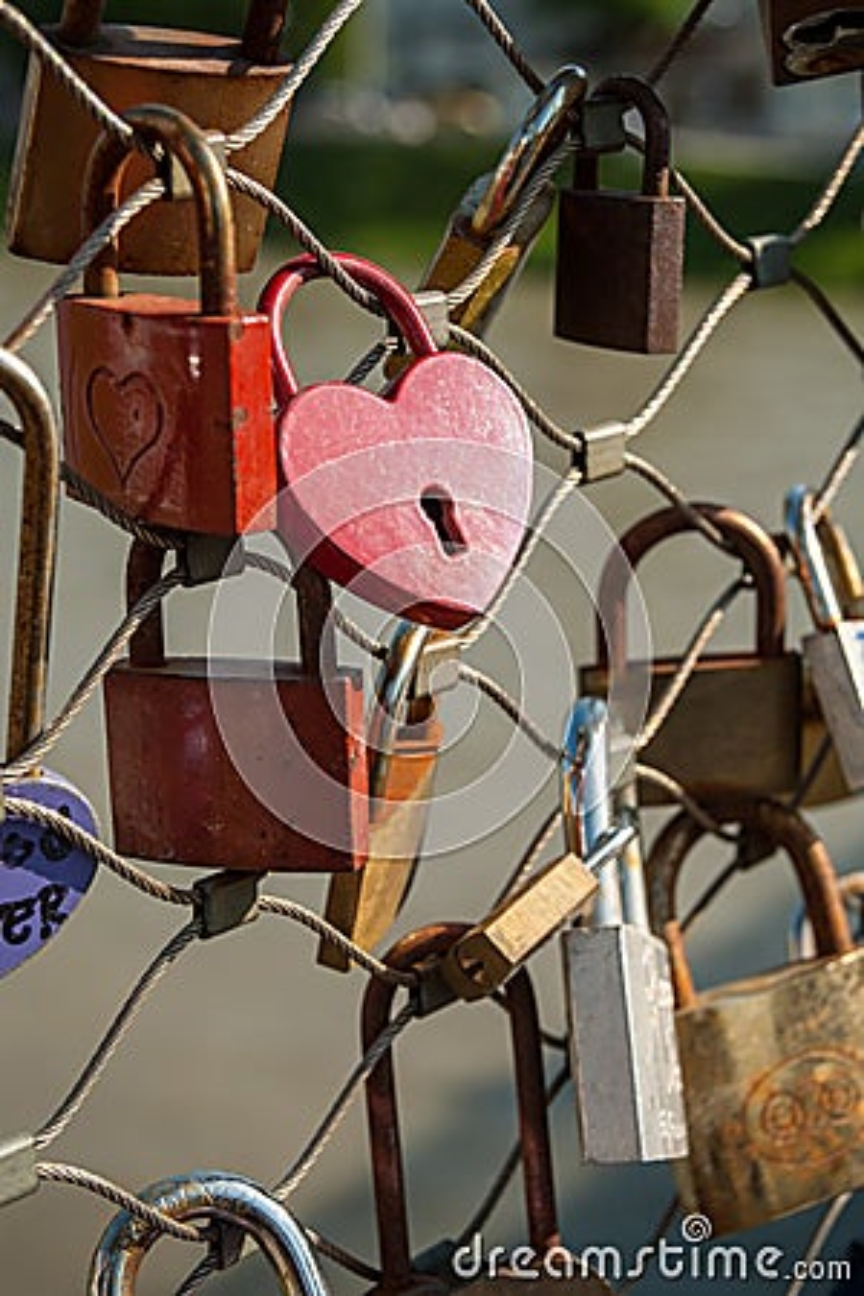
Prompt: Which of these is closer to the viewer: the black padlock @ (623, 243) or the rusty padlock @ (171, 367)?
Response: the rusty padlock

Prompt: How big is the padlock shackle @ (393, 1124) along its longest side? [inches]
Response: 3 inches

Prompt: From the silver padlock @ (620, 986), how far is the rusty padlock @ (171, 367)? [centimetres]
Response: 17 centimetres

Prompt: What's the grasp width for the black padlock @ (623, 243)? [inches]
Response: 1 inch

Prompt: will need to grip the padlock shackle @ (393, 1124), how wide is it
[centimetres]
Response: 3 centimetres

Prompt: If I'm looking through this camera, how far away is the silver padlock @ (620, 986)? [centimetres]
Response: 63 centimetres

